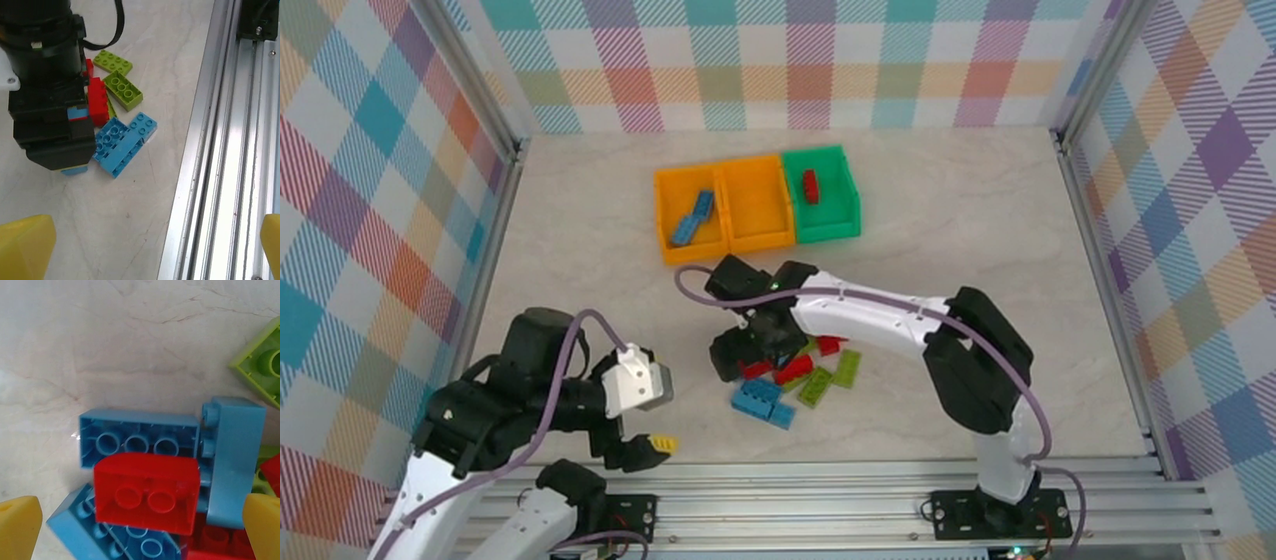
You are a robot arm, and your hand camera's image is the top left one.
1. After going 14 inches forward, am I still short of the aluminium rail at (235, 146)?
No.
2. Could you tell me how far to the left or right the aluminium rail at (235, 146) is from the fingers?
Right 11.7 centimeters.
